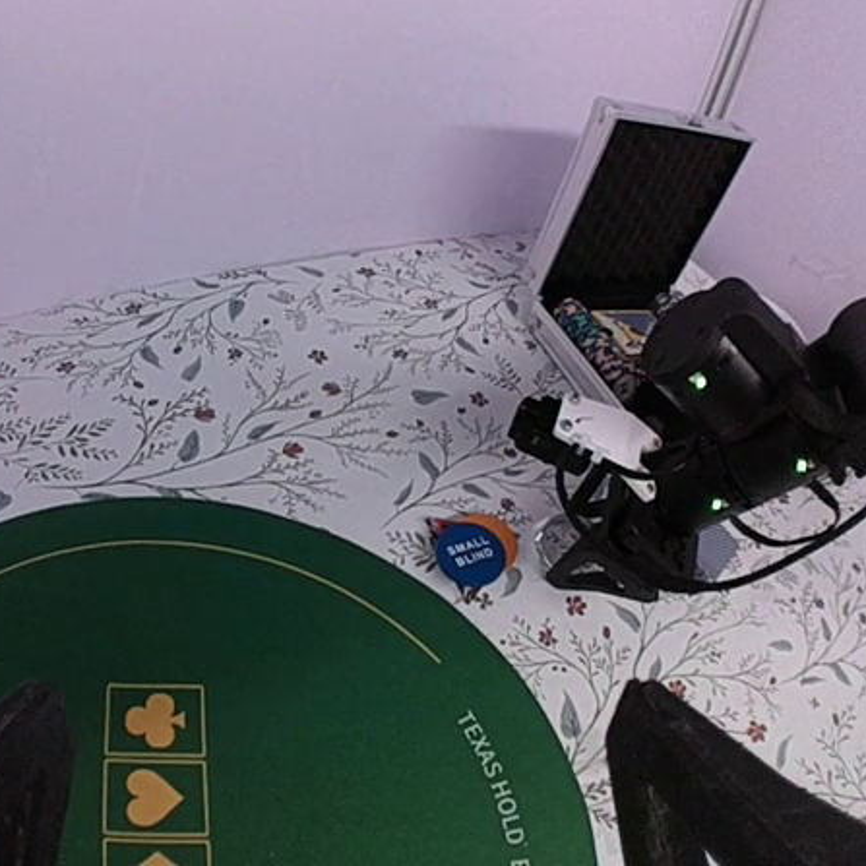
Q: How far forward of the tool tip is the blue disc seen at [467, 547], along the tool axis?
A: 27.7cm
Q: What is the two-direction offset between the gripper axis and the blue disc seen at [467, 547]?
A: 8.4cm to the right, 18.8cm down
